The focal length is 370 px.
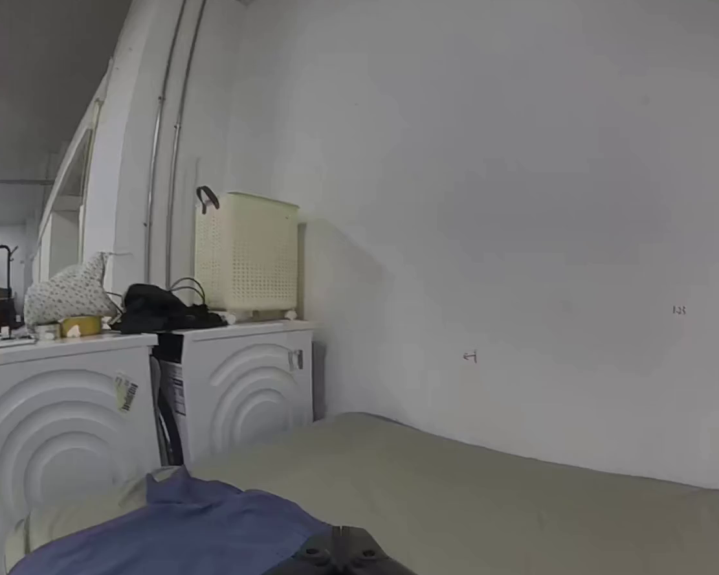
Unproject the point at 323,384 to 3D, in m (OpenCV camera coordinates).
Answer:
(-0.152, 0.412, 1.522)

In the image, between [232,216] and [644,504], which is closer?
[644,504]

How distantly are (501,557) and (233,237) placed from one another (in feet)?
4.11

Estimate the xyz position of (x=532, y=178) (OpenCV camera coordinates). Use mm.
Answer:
(527, -358, 1050)

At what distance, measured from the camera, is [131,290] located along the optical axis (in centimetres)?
101.7

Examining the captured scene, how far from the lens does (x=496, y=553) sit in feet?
1.56

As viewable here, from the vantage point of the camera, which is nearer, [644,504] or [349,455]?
[644,504]

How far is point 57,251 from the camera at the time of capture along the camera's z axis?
3642mm

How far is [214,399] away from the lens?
1.02 m

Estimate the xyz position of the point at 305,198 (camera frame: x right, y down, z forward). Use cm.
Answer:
(-23.6, -40.7, 164.0)

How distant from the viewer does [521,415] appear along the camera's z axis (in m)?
1.02

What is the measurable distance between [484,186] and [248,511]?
1.13 m

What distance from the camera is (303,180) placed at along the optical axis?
5.423 feet

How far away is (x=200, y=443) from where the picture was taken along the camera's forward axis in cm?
96.9

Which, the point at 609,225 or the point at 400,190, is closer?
the point at 609,225

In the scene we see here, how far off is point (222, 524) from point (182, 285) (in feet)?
3.32

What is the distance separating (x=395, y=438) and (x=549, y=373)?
0.52 meters

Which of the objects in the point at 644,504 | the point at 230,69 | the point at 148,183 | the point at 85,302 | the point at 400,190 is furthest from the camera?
the point at 230,69

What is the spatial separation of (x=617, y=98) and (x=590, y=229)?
1.483ft

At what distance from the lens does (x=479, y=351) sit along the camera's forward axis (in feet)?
3.70

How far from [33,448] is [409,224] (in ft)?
4.36

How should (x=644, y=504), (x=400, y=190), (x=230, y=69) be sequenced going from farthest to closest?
(x=230, y=69), (x=400, y=190), (x=644, y=504)

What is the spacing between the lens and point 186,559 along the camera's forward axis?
0.41m
